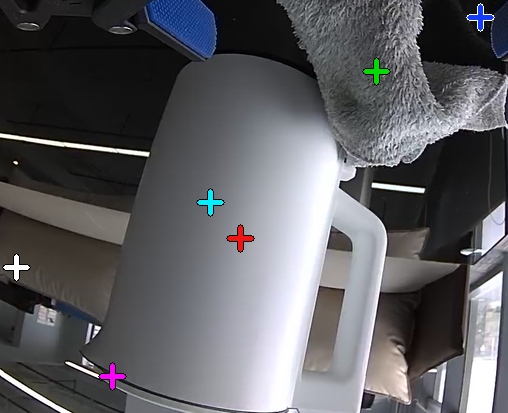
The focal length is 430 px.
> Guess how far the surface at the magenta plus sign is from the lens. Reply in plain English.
It's about 0.222 metres away.
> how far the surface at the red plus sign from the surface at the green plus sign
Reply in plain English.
0.114 metres or so.
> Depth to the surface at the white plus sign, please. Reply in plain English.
1.807 metres or so.
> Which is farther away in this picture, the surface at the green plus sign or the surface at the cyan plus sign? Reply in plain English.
The surface at the cyan plus sign is the farther one.
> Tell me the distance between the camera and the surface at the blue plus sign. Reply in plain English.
The camera is 0.189 metres from the surface at the blue plus sign.
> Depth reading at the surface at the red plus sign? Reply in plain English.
The camera is 0.236 metres from the surface at the red plus sign.
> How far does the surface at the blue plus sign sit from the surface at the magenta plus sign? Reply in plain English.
approx 0.285 metres
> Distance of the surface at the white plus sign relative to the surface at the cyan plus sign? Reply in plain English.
The distance is about 1.957 metres.
